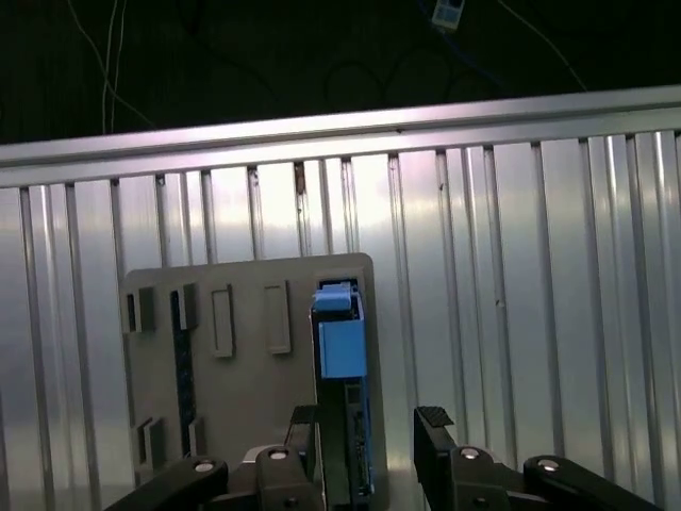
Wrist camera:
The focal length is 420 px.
(1) Need the closer of the point at [485, 94] and the point at [132, 322] to the camera.
Solution: the point at [132, 322]
(2) How far does the camera sit from the point at [452, 64]?
Solution: 1167 mm
(3) Say which is more distant from the camera: the point at [181, 37] or the point at [438, 279].
Solution: the point at [181, 37]
(4) What depth does the camera see the point at [318, 154] at?
Solution: 355 mm
(5) Say the depth of the point at [533, 144].
Solution: 354 mm
(6) What distance separates the point at [181, 37] from the point at [318, 154]?
Solution: 1092 mm
(7) What distance is there between the point at [452, 64] and the point at [485, 94]?
Solution: 124 mm
